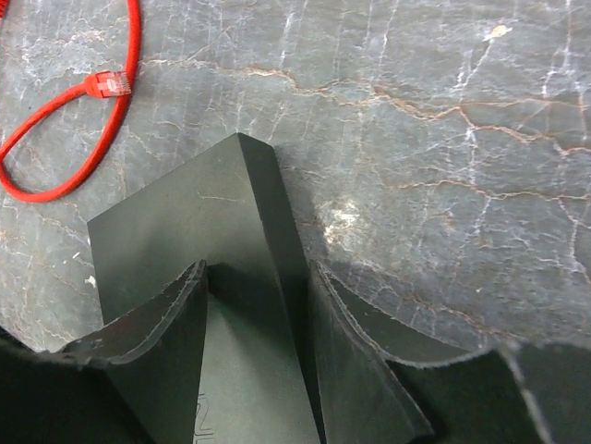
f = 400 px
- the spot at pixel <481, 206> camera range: 131 mm
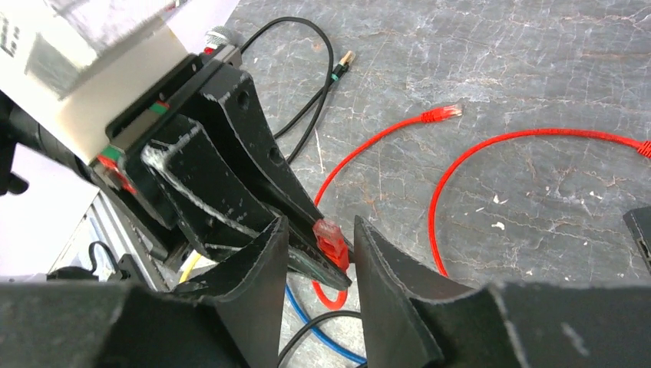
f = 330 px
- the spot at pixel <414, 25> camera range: 414 mm
